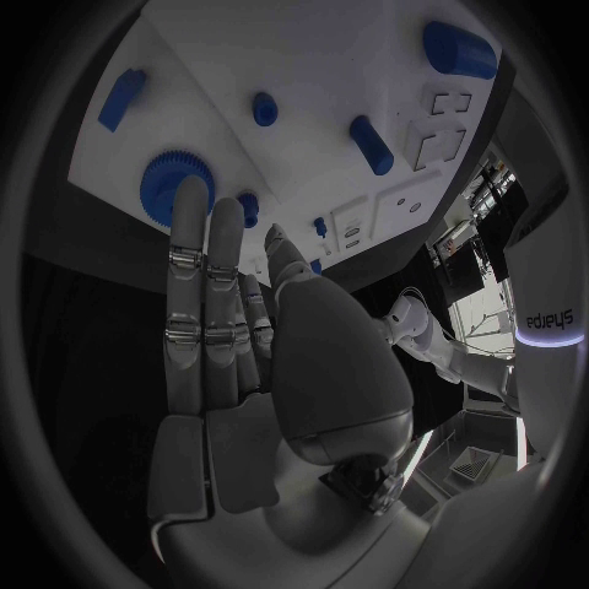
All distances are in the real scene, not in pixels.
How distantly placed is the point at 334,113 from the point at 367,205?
0.133 meters

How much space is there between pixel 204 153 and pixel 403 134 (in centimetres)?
17.9

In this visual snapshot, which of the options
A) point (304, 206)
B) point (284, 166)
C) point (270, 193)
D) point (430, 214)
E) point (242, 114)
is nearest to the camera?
point (242, 114)

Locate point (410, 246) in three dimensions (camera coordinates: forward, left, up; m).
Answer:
(0.398, -0.352, 0.112)

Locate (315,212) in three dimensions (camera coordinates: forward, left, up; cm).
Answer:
(19.1, -3.2, 8.0)

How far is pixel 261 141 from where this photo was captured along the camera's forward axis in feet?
0.295

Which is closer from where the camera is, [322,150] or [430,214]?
[322,150]

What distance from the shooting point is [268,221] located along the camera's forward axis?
0.180 metres

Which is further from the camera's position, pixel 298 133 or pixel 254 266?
pixel 254 266

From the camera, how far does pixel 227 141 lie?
0.092 meters

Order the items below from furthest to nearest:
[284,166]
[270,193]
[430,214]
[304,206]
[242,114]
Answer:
[430,214] → [304,206] → [270,193] → [284,166] → [242,114]

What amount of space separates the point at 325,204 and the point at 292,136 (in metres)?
0.097

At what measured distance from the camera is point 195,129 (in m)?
0.076

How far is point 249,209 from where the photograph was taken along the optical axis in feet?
0.437

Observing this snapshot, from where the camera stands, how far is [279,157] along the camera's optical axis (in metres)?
0.104

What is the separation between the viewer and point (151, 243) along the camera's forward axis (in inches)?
5.63

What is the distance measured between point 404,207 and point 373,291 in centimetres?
130.6

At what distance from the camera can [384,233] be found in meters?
0.277

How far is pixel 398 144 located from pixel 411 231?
0.854 feet

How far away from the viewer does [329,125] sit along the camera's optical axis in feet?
0.293

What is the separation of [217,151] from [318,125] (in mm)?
72

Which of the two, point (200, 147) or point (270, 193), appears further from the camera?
point (270, 193)

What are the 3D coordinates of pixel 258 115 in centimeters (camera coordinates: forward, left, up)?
(6.5, 1.6, 7.3)
